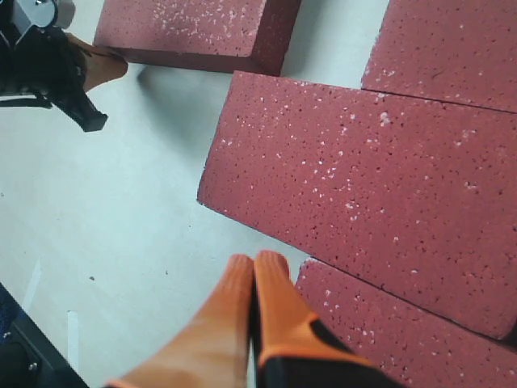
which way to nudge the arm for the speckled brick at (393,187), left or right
Right
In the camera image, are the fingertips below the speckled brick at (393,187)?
Yes
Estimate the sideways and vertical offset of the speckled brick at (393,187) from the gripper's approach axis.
86 millimetres to the right, then 21 millimetres down
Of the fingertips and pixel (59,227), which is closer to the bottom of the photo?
The fingertips
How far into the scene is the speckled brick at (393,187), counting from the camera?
247 millimetres
